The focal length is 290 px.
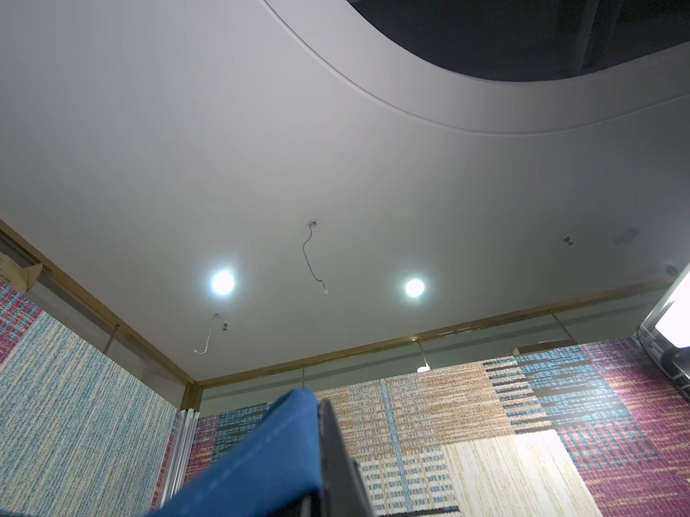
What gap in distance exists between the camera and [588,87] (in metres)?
1.474

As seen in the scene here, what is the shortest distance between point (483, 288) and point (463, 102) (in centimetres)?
137.7

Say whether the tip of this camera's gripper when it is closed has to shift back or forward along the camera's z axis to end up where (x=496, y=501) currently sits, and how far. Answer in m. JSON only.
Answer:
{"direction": "forward", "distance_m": 0.419}

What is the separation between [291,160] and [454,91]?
83.3 cm

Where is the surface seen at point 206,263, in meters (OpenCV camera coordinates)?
(-0.924, 0.032, 1.842)

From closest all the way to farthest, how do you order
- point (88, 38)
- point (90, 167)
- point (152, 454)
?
point (152, 454)
point (88, 38)
point (90, 167)

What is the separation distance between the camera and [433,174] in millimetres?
1650

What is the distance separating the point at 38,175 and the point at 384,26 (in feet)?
6.374

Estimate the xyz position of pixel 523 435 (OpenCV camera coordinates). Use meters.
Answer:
(0.317, 0.297, 0.568)

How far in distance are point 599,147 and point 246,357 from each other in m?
2.813

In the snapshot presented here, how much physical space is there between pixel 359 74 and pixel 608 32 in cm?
138.5

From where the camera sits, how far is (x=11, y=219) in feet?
4.777

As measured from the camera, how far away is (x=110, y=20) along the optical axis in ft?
3.319

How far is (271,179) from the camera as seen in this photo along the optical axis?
5.018 feet

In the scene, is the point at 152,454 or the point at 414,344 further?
the point at 414,344

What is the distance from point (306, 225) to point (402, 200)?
0.585 m

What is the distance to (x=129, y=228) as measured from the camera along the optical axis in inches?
62.97

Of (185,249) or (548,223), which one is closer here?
(185,249)

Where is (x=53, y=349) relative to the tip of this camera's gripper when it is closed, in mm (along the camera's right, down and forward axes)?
(-457, 89, 329)

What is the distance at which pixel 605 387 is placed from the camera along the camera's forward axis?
1.973 feet

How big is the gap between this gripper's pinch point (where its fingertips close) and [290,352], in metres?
2.679

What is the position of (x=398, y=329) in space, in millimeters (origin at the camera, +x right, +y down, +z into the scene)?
(440, 573, 2586)

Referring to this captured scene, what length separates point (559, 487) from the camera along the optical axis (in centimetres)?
51.6

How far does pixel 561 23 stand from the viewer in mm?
1630

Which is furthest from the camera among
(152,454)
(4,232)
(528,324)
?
(528,324)

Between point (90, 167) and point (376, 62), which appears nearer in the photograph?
point (376, 62)

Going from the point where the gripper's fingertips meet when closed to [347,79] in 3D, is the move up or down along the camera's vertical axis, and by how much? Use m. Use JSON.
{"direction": "up", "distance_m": 0.798}
